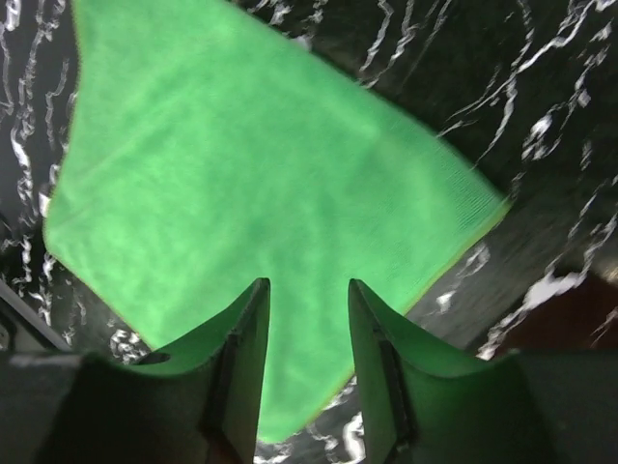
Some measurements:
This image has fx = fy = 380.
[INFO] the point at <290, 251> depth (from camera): 10.2 inches.
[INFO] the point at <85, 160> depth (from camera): 12.4 inches.
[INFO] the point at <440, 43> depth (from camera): 7.3 inches.
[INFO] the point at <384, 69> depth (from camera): 7.9 inches.
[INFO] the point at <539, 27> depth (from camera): 6.6 inches.
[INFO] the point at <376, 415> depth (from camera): 3.7 inches.
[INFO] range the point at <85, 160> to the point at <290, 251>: 7.8 inches.
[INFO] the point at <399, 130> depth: 8.1 inches.
